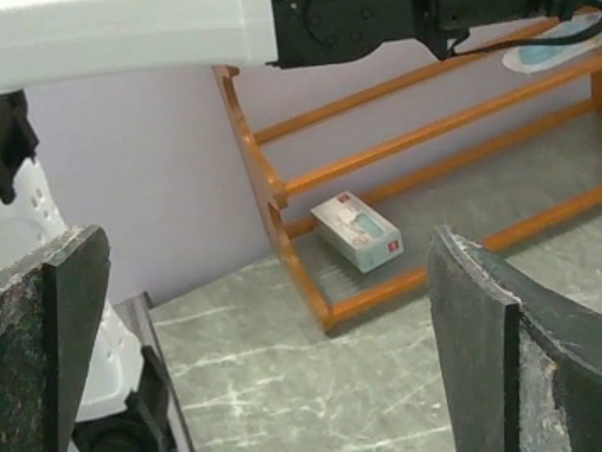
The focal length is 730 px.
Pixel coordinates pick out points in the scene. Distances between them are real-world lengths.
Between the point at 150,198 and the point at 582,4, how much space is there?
0.578 m

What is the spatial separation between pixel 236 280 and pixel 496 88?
38.9 centimetres

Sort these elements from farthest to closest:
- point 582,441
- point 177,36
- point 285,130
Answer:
point 285,130 > point 177,36 > point 582,441

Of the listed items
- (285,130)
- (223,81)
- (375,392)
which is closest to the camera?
(375,392)

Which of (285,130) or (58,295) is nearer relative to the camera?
(58,295)

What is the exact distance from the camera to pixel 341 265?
2.768 feet

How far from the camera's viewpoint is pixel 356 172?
35.88 inches

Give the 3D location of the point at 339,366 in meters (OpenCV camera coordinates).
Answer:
(0.038, 0.136, 0.737)

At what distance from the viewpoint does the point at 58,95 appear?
0.752m

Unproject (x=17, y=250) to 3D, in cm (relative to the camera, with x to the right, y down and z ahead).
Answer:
(-17.9, 1.5, 46.4)

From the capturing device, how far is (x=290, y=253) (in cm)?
81.8

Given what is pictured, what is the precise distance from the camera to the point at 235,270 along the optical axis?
35.57 inches

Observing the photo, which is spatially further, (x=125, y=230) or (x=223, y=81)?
(x=125, y=230)

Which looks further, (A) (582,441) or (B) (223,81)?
(B) (223,81)

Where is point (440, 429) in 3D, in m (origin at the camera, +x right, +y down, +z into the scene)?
(0.120, 0.173, 0.650)

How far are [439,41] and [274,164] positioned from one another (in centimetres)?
45.9

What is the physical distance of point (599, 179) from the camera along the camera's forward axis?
858 millimetres

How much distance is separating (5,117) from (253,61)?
6.35 inches

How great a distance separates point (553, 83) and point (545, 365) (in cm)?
74.4

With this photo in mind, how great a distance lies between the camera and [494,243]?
2.632 feet

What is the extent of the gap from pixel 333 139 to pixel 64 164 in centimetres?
30.3

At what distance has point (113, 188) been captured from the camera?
2.706 feet

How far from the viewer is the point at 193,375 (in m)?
0.776
